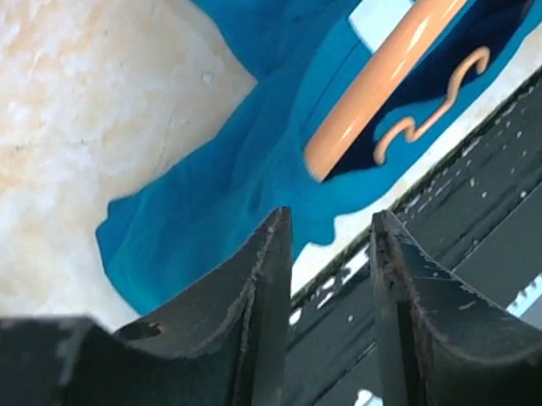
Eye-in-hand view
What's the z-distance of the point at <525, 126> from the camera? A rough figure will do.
About 44 centimeters from the camera.
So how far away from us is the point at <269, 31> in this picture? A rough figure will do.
Roughly 41 centimeters from the viewpoint.
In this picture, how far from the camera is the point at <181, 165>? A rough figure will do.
Its depth is about 40 centimeters.
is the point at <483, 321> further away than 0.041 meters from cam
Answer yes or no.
Yes.
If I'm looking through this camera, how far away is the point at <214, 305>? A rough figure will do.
9 centimeters.
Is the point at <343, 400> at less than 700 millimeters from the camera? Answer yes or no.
Yes.
